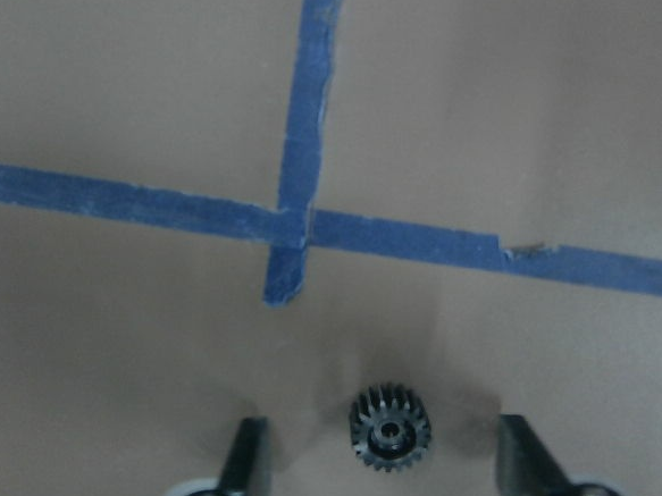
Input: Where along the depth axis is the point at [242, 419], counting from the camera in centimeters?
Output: 15.1
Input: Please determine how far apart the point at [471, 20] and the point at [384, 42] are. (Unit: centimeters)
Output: 2.2
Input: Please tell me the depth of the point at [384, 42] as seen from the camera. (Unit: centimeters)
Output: 12.9
